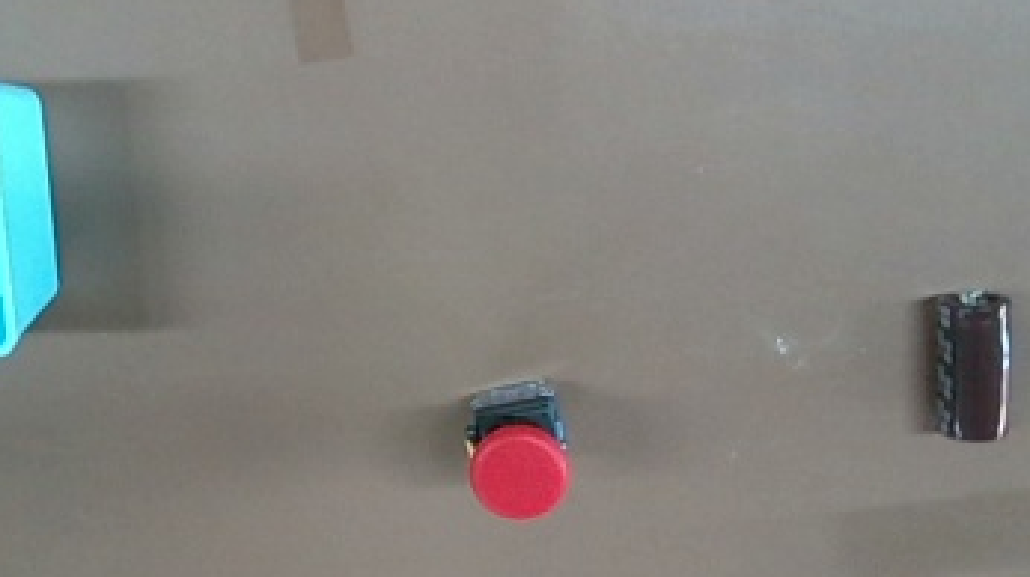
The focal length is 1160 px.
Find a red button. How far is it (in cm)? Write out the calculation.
Position in the image: (522, 474)
Endpoints: (471, 472), (567, 472)
Span in the image = 567 − 471 = 96 px
True span ≈ 3.7 cm
Distance from the camera = focal length × true span / span in the image = 1160 × 3.7 / 96 = 44.7 cm
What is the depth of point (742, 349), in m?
0.519
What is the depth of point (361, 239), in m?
0.510
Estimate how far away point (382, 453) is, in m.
0.533
